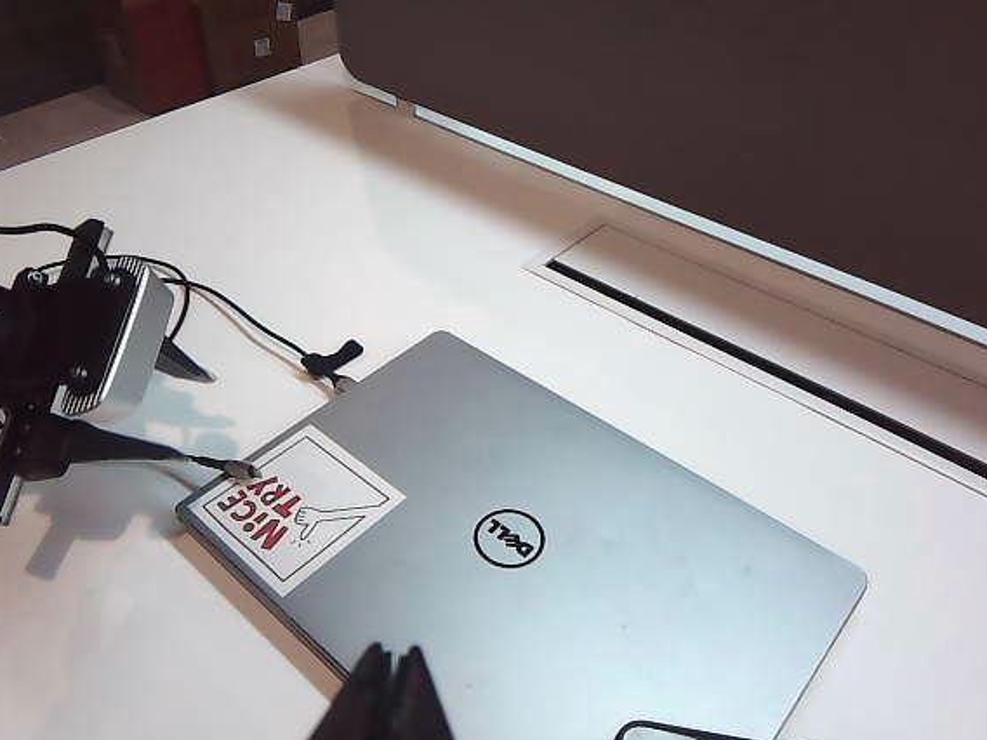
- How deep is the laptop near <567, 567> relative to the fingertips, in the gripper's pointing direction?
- 10.0 in
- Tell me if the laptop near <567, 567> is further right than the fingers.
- yes
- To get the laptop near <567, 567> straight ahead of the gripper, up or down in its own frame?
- down
